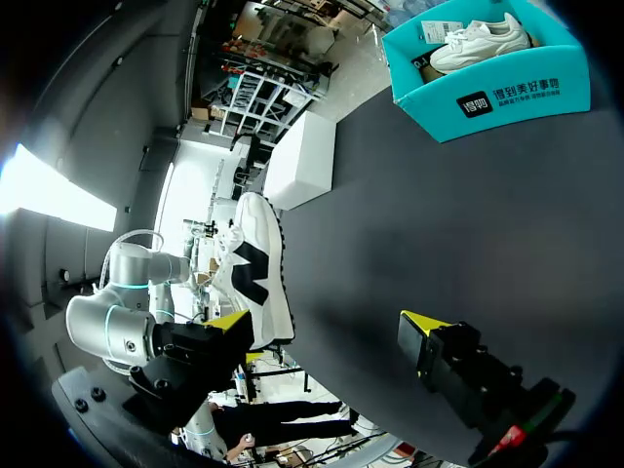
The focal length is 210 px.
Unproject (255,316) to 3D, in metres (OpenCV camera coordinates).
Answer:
(-0.109, 0.118, 0.287)

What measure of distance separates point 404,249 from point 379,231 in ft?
0.286

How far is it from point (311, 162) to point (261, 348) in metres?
0.571

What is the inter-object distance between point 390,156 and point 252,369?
182.49 inches

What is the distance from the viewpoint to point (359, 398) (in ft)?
1.413

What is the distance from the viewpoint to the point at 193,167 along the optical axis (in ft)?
12.344

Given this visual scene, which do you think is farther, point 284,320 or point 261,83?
point 261,83

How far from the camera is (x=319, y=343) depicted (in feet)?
2.051

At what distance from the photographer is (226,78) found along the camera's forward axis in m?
2.218

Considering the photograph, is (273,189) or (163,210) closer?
(273,189)

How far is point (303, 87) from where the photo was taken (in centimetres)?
269.8

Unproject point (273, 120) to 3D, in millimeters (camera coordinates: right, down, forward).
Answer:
(-1071, -2420, 3540)

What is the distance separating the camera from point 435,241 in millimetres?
358

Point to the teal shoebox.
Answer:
[506,98]

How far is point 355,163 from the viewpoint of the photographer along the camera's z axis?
0.602 m

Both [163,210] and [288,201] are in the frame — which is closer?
[288,201]

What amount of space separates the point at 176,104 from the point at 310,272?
4.919 meters

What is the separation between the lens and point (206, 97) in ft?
8.685
